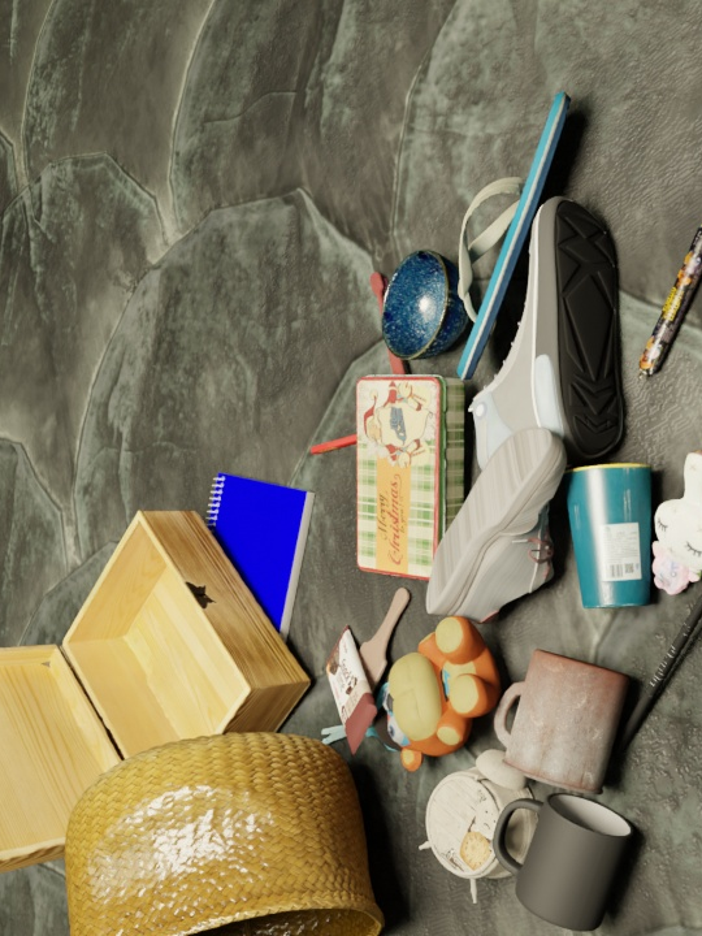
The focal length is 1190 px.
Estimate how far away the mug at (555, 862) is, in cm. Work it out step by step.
Opposite edges: (495, 829), (618, 873)
Physical span across the line of sight ≈ 11.3 cm
Apparent span = sqrt((618 - 495)^2 + (873 - 829)^2) = 131 px
Distance = focal length * physical span / apparent span = 1190 * 11.3 / 131 = 102.6 cm
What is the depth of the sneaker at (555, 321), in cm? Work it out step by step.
Opposite edges: (560, 197), (574, 463)
Physical span across the line of sight ≈ 25.3 cm
Apparent span = sqrt((574 - 560)^2 + (463 - 197)^2) = 266 px
Distance = focal length * physical span / apparent span = 1190 * 25.3 / 266 = 113.2 cm
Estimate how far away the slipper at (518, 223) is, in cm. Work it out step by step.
Opposite edges: (567, 94), (463, 379)
Physical span across the line of sight ≈ 29.4 cm
Apparent span = sqrt((567 - 463)^2 + (379 - 94)^2) = 303 px
Distance = focal length * physical span / apparent span = 1190 * 29.4 / 303 = 115.5 cm
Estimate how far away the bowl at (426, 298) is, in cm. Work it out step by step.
Opposite edges: (426, 250), (426, 358)
Physical span across the line of sight ≈ 11.2 cm
Apparent span = 358 - 250 = 108 px
Distance = focal length * physical span / apparent span = 1190 * 11.2 / 108 = 123.4 cm
